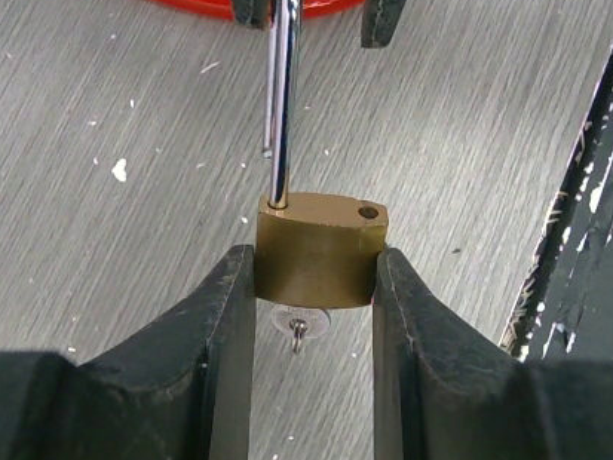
[INFO] Distance (the surface at column 523, row 55, the surface at column 48, row 309): 25.3 cm
[INFO] the surface at column 327, row 101 z distance from camera: 27.5 cm
[INFO] the surface at column 48, row 309 depth beyond the surface at column 560, row 401: 22.3 cm
[INFO] camera-to-surface at column 122, row 367 distance: 7.4 cm
[INFO] the surface at column 463, row 223 depth value: 26.7 cm
[INFO] estimated 3D distance, the surface at column 463, row 223 to the surface at column 122, row 367: 21.6 cm
[INFO] the surface at column 196, row 248 distance to camera: 26.7 cm
[INFO] sensor-to-surface at column 523, row 55 distance: 27.7 cm
